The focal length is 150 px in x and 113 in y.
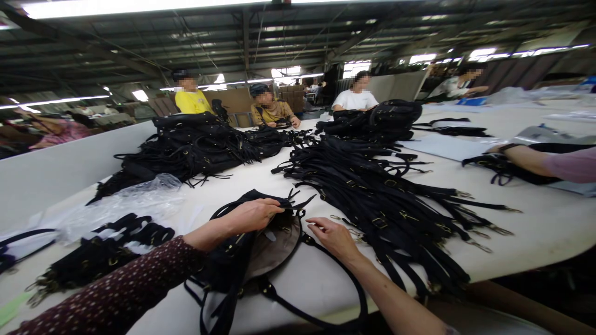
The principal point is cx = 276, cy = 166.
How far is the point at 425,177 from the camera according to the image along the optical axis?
58.3cm

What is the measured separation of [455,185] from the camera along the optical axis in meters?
0.535

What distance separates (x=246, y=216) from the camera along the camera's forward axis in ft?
0.942

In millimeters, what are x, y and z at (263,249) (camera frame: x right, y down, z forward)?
(-35, 294, 400)

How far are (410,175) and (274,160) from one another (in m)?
0.640

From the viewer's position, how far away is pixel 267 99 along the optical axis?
4.805 ft

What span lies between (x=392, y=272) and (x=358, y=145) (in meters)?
0.667

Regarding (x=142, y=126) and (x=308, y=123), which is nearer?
(x=142, y=126)

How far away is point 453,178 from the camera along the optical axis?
1.886 ft

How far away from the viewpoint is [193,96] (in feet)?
5.040

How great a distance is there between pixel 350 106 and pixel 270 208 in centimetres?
208.8

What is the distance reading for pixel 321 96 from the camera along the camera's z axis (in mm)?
6277

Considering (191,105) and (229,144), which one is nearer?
(229,144)

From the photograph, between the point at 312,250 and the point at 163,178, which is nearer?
the point at 312,250

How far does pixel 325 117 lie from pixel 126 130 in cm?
158.5

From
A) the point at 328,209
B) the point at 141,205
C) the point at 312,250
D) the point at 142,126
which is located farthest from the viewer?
the point at 142,126

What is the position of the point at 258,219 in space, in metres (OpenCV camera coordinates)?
(-0.036, 0.139, 0.297)

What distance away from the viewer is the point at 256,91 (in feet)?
4.616

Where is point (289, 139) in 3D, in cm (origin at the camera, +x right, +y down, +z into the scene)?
(9.4, -26.9, 108.9)

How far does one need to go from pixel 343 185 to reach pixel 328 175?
75mm

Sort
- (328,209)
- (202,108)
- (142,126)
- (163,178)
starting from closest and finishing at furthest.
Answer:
1. (328,209)
2. (163,178)
3. (142,126)
4. (202,108)

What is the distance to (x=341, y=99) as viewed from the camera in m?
1.806

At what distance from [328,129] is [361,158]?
0.633m
